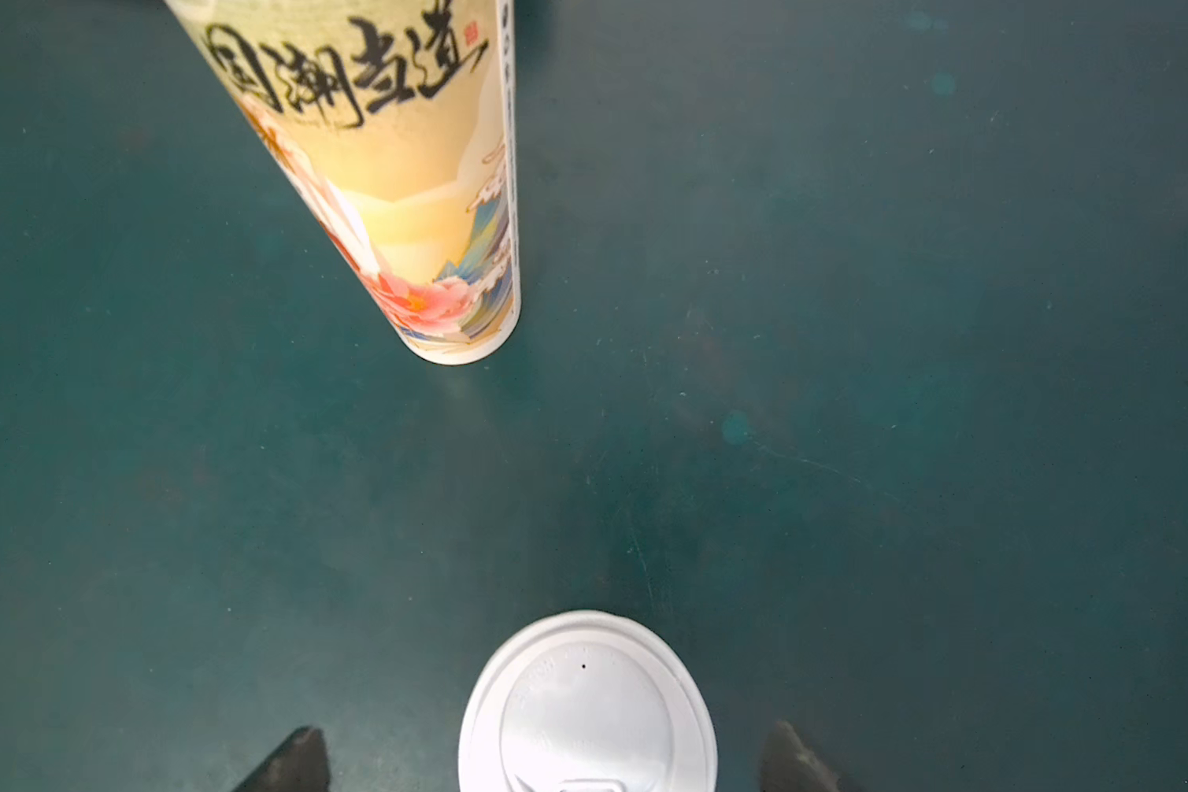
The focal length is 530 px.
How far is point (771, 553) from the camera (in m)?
0.216
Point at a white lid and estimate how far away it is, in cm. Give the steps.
Position in the image: (586, 742)
Opposite edges: (458, 766), (716, 766)
Span in pixels = 716 − 458 = 258 px
Actual span ≈ 9.2 cm
Distance = focal length × actual span / span in pixels = 530 × 9.2 / 258 = 18.9 cm
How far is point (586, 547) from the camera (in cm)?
21.9
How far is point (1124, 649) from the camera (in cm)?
20.2
